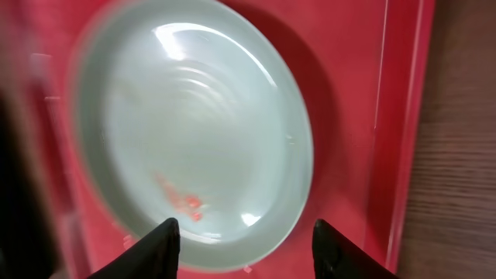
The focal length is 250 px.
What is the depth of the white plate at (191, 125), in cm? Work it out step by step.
Physical span ≈ 18.8 cm
Opposite edges: (111, 17), (277, 245)
Span in pixels = √((277 − 111)² + (245 − 17)²) = 282 px
Distance from the camera = focal length × physical span ÷ span in pixels = 250 × 18.8 ÷ 282 = 16.7 cm
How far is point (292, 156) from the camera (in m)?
0.152
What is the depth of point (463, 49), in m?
0.112
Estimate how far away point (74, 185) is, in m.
0.251
